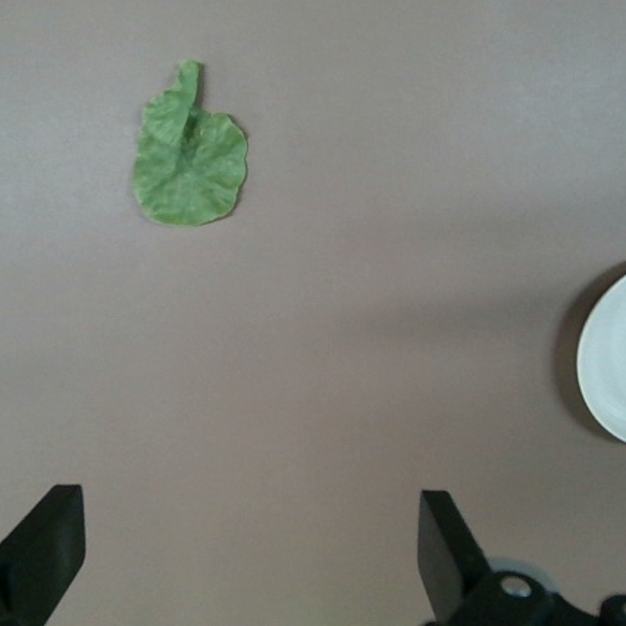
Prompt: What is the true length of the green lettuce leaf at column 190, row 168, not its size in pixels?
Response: approx. 14.5 cm

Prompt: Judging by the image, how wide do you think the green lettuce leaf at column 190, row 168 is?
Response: approx. 9.9 cm

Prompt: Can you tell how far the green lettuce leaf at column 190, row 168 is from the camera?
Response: approx. 52.9 cm

